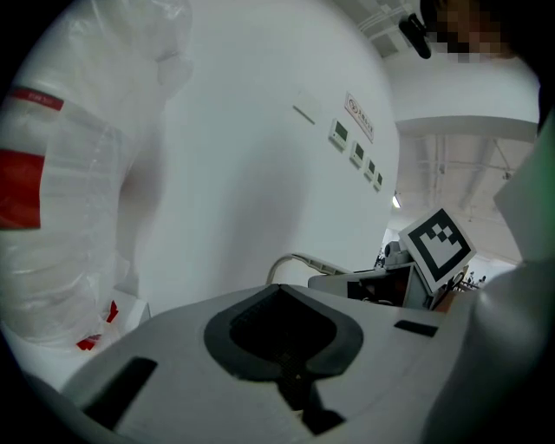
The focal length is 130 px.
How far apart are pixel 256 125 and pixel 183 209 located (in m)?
0.25

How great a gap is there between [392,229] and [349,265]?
6222mm

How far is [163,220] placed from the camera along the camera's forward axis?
221 millimetres

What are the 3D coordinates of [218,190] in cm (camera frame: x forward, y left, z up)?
(26.6, 12.7, 6.9)

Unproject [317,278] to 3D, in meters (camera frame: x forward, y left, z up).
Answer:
(0.160, -0.054, -0.075)

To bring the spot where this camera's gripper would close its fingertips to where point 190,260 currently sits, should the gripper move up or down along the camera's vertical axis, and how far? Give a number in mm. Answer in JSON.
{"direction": "down", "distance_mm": 35}

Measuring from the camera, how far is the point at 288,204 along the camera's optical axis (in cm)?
35.8

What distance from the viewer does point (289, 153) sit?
1.074ft

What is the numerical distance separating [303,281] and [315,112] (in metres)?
0.58

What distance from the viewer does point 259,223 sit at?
329 millimetres

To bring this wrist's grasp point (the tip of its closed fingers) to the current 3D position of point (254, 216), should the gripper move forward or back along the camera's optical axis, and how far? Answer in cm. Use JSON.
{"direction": "forward", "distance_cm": 20.9}

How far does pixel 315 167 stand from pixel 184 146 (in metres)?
0.35

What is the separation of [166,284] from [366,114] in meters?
1.03

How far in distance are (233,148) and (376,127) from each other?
82.0 centimetres

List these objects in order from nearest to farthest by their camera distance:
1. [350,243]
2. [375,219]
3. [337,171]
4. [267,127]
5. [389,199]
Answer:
1. [267,127]
2. [337,171]
3. [350,243]
4. [375,219]
5. [389,199]

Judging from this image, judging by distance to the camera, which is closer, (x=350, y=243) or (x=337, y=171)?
(x=337, y=171)

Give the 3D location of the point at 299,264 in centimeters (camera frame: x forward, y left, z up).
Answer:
(42.3, -7.6, -14.1)

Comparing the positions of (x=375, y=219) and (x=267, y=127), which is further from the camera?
(x=375, y=219)

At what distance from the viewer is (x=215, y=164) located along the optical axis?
25.1 cm

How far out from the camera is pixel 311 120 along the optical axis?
338 millimetres

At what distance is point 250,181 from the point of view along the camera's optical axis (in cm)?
29.6

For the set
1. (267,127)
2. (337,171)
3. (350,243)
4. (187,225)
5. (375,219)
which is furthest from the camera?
(375,219)

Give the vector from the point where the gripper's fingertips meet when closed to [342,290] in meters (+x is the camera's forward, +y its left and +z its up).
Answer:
(0.021, -0.068, -0.026)

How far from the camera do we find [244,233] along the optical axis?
12.41 inches

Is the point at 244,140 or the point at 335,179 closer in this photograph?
the point at 244,140

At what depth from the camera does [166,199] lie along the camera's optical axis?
0.715ft

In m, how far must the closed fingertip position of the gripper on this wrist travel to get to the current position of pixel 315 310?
0.05
